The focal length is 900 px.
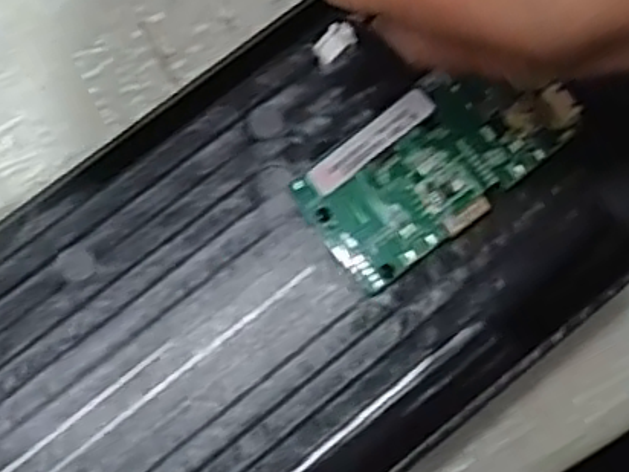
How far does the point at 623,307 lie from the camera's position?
29.7 cm

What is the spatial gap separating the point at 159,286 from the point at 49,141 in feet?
0.21

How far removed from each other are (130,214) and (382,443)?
0.374 feet

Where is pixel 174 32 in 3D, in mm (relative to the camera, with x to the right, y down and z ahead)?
(-50, -73, 324)

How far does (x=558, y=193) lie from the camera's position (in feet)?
0.99

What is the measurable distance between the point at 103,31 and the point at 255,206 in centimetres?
8.5

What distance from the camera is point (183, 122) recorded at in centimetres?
31.6

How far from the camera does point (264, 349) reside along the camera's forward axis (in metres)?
0.30

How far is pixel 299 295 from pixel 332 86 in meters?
0.07

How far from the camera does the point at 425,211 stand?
30.0 centimetres

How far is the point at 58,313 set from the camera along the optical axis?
0.991 ft

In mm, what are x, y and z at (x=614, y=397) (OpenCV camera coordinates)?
(100, 54, 297)

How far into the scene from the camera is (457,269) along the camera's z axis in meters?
0.30

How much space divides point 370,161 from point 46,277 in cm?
11.5

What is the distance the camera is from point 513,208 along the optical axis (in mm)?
302

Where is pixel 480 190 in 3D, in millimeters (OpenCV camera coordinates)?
(56, -15, 302)

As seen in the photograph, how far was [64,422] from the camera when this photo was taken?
0.971 ft

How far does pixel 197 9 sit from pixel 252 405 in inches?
5.58
